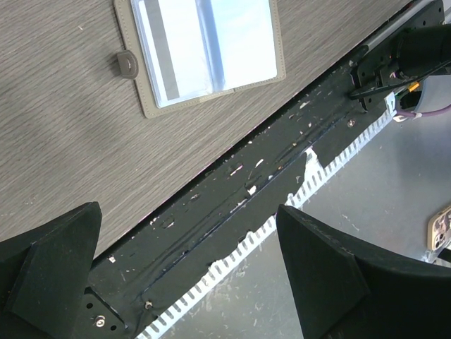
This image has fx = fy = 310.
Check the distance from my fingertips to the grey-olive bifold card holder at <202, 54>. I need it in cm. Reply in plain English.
Straight-line range from the fingertips to the grey-olive bifold card holder at <202, 54>: 18.8 cm.
